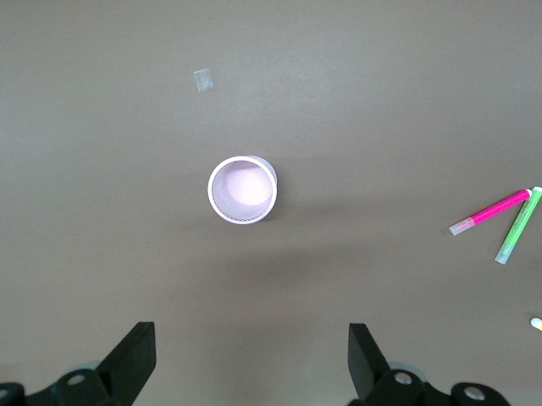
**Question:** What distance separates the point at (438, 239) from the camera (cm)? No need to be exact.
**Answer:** 53 cm

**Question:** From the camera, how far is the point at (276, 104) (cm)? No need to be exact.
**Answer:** 50 cm

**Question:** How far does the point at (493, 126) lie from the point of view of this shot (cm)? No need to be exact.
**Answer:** 49 cm

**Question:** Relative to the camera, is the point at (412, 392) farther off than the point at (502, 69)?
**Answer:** No

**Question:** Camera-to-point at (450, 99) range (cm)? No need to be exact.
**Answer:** 49 cm

